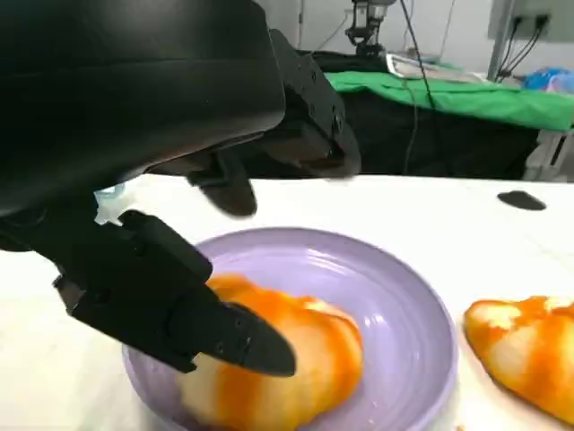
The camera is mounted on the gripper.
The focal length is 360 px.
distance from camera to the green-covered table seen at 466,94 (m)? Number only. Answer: 0.730
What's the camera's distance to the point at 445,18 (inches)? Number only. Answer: 70.7
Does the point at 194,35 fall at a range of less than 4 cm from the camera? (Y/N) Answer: N
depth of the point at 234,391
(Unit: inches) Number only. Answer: 5.9
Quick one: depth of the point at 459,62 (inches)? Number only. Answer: 74.1
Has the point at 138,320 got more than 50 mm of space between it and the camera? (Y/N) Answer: Y
